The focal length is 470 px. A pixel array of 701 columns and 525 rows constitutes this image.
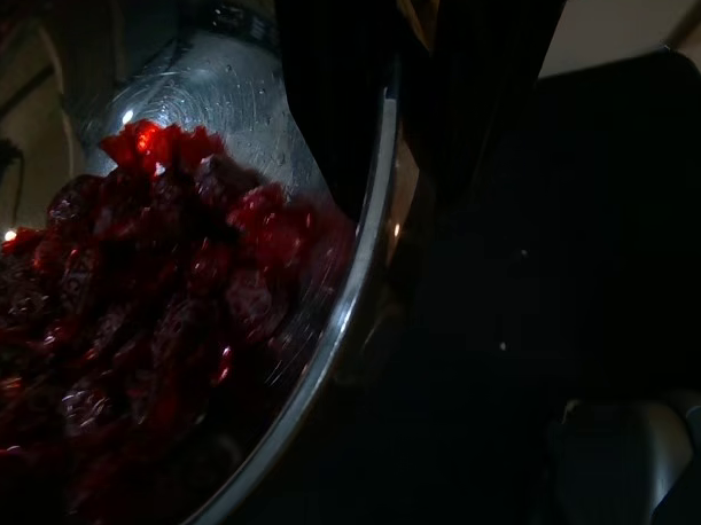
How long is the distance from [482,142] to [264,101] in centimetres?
9.8

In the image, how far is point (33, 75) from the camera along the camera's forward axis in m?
0.181

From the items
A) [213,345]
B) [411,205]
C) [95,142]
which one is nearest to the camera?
[411,205]

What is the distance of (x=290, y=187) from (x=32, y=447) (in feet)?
0.355

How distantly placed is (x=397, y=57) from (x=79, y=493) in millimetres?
140

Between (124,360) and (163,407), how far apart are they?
2.2 cm

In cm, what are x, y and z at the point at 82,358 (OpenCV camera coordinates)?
(-8.2, 2.9, 14.3)

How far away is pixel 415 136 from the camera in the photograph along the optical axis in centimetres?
6.9

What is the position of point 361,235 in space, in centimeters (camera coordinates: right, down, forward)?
(0.2, -0.4, 6.7)

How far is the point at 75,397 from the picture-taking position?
0.447 ft

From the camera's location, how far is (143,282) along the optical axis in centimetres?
14.4

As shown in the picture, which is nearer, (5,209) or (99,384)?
(99,384)

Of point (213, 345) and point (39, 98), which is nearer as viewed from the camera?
point (213, 345)

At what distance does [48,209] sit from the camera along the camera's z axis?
0.179 meters

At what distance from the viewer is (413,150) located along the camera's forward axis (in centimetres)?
6.9

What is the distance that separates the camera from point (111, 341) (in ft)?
0.457

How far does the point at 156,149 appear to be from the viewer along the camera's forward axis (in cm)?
15.6

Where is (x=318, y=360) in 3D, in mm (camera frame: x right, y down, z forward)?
(-5, 14, 69)

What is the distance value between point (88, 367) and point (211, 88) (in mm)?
99

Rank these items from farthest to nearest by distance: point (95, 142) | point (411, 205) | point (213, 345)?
point (95, 142), point (213, 345), point (411, 205)

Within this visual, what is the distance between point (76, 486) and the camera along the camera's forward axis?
133 millimetres

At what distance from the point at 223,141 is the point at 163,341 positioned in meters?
0.067
